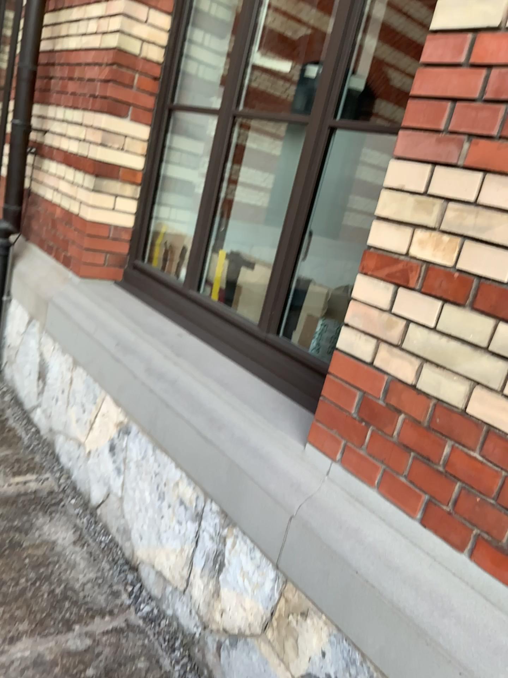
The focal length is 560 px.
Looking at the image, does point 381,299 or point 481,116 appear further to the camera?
point 381,299

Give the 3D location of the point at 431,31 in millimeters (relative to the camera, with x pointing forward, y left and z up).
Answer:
(1327, -418, 703)

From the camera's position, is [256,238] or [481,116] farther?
[256,238]

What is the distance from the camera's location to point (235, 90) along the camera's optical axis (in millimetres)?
2320

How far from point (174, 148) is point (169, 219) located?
37cm

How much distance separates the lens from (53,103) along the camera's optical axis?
9.92 feet

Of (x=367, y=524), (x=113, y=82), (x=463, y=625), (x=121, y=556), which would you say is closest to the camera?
(x=463, y=625)

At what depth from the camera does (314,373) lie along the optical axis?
6.38 feet

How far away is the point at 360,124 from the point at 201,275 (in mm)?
1039

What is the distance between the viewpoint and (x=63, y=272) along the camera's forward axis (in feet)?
9.90

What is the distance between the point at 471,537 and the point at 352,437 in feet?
1.22

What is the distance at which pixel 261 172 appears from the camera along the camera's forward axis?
293 cm

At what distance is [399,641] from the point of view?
1.21m

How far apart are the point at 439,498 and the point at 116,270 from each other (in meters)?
2.03

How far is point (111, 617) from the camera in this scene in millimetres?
1893

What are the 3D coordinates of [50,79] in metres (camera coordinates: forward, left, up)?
(3.04, 1.09, 1.35)

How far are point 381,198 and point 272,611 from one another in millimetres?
1125

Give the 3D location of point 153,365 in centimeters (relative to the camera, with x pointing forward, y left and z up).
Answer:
(213, 38, -13)

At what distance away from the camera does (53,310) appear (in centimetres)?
283

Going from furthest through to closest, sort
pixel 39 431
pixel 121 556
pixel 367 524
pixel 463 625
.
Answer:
pixel 39 431, pixel 121 556, pixel 367 524, pixel 463 625

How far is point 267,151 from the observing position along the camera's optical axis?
9.57ft

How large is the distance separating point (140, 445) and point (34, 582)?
0.58m

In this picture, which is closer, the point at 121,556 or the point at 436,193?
the point at 436,193
